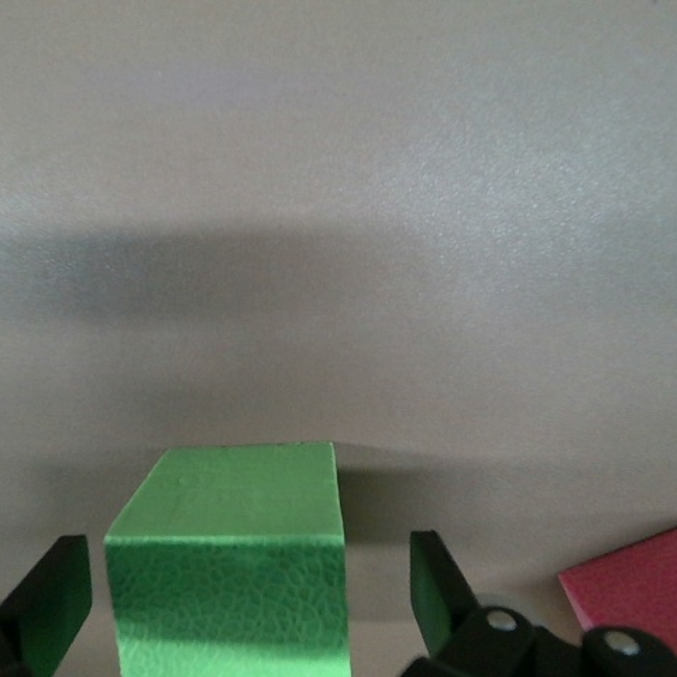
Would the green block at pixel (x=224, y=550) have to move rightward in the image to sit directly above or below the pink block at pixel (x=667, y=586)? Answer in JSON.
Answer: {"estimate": "yes"}
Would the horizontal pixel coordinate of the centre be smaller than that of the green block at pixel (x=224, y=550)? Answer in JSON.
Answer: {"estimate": "no"}
